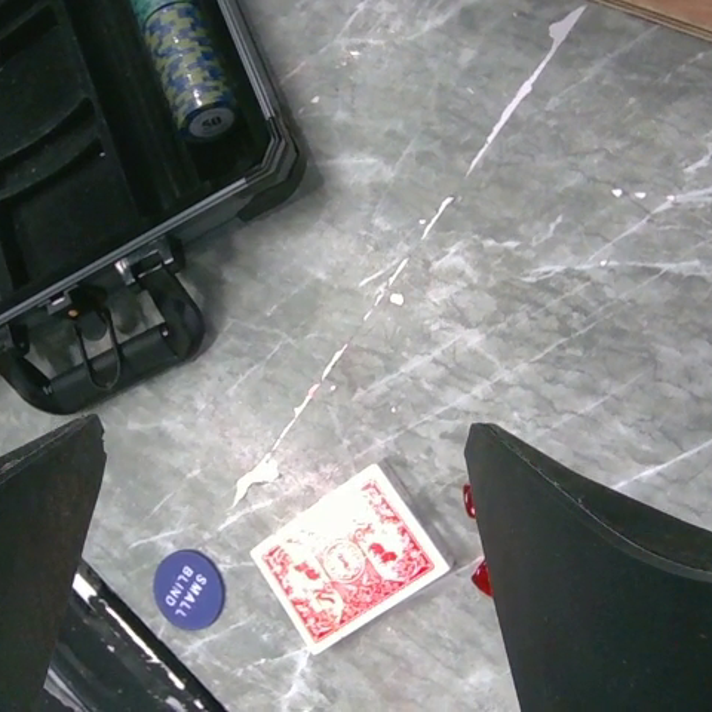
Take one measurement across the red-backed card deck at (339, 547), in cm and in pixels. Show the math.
Real size: about 6.5 cm
Edges: (312, 506), (382, 612)
Apparent size = sqrt((382 - 312)^2 + (612 - 506)^2) = 127 px
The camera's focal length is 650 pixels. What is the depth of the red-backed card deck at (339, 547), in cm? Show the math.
Depth = focal length * real size / apparent size = 650 * 6.5 / 127 = 33.3 cm
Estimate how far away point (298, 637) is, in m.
0.368
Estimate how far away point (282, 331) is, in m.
0.378
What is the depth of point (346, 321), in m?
0.365
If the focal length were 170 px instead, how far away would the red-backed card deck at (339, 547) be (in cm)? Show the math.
Depth = focal length * real size / apparent size = 170 * 6.5 / 127 = 8.7 cm
